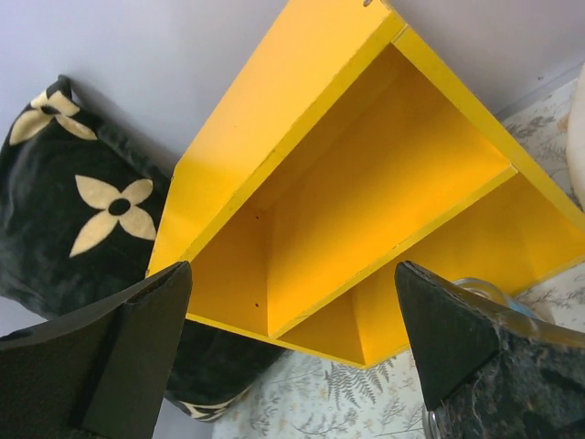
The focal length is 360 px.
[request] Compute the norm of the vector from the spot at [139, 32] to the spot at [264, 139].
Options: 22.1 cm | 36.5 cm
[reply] 36.5 cm
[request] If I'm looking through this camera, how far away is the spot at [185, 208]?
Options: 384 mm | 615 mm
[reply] 384 mm
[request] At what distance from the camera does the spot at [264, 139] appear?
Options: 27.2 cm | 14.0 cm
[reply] 27.2 cm
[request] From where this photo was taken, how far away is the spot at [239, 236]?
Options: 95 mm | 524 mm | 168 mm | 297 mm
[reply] 524 mm
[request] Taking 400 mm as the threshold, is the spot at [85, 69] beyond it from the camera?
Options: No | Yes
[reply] Yes
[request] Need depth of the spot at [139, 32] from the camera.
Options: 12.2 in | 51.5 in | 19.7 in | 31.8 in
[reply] 19.7 in
